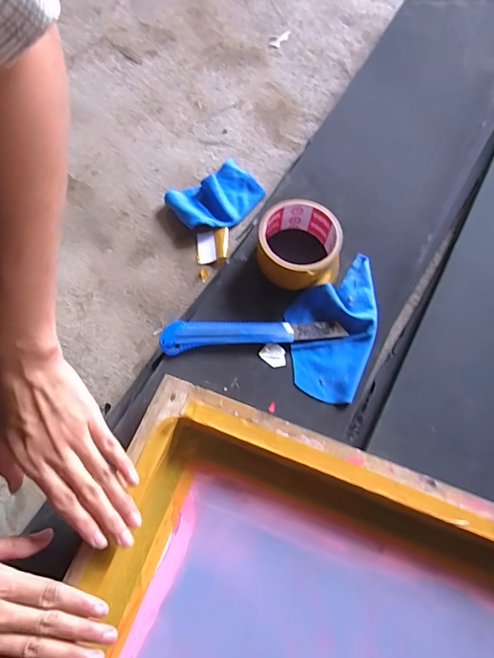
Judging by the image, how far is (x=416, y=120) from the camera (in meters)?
0.582

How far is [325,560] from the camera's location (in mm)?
361

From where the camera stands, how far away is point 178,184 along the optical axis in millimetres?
557

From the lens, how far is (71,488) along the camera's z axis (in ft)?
1.043

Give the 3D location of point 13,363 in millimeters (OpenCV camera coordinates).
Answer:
(-170, 25, 310)

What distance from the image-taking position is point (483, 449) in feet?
1.334

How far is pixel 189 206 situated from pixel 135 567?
397mm

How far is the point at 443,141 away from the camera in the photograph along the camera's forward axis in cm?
55.8

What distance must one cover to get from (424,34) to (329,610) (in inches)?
30.18

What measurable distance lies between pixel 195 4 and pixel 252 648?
2.843 feet

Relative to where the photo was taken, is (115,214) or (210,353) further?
(115,214)

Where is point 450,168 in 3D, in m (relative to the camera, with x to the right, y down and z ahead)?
(0.253, -0.200, 0.534)

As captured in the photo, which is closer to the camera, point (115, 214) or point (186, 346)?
point (186, 346)

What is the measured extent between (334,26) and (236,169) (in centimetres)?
35.4

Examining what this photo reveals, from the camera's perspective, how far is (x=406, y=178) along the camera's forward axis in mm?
530

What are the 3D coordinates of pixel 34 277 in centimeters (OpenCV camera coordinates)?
(-15.1, -3.7, 30.4)

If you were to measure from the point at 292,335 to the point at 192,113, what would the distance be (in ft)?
1.228

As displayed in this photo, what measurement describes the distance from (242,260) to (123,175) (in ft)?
0.709

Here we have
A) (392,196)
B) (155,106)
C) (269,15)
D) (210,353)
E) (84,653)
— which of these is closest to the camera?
(84,653)

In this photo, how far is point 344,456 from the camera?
36.8 centimetres

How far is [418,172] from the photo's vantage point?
1.746 ft

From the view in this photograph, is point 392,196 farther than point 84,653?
Yes

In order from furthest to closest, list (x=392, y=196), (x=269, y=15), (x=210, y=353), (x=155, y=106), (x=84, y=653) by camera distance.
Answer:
(x=269, y=15) > (x=155, y=106) > (x=392, y=196) > (x=210, y=353) > (x=84, y=653)
